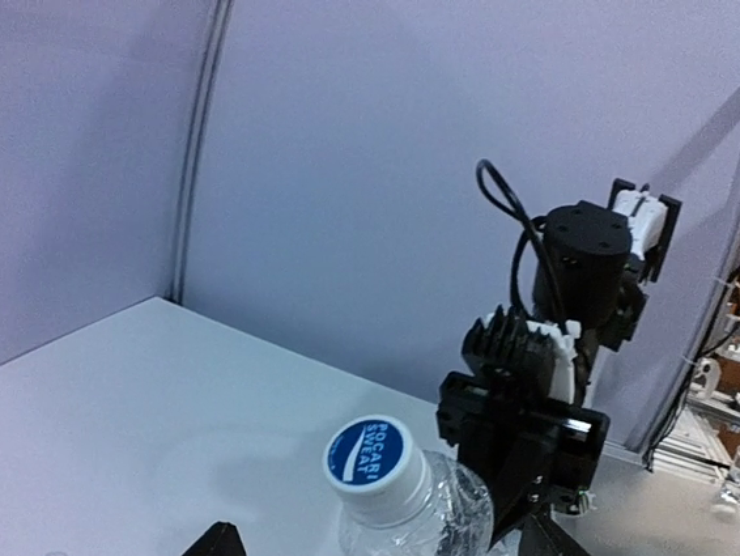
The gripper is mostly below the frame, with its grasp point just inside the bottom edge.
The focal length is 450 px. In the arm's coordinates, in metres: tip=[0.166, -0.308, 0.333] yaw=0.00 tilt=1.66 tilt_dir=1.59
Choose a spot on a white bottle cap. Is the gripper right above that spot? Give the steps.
White bottle cap: pixel (365, 454)
Where the gripper would land: below the picture
Error right in the picture ≈ 0.002 m
Error up in the picture ≈ 0.039 m
Picture right, in the arm's axes = (cos(yaw), sin(yaw)) = (cos(0.00), sin(0.00)) = (1.000, 0.000)
Picture up, in the arm's axes = (-sin(yaw), cos(yaw)) = (0.000, 1.000)
Move = error right × picture right + error up × picture up = 0.002 × (1.000, 0.000) + 0.039 × (0.000, 1.000) = (0.002, 0.039) m
New position = tip + move = (0.166, -0.308) + (0.002, 0.039) = (0.168, -0.269) m
Length of the move = √(0.002² + 0.039²) = 0.039 m
Lined up (within 0.02 m)? 0.039 ≥ 0.02, so no
